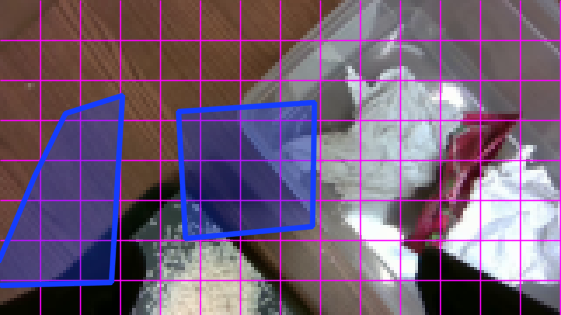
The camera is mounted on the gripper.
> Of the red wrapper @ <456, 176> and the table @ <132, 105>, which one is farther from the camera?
The table.
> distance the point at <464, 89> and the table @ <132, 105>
13.0 in.
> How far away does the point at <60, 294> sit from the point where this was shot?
2.4 in.
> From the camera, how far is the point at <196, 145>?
11.4 in.
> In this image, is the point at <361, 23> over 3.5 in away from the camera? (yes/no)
Yes.
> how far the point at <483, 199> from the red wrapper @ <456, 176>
1.1 in.
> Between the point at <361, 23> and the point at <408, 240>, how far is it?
6.8 in.
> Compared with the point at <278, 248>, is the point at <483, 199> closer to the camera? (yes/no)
Yes.
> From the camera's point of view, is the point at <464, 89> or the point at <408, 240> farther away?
The point at <464, 89>.
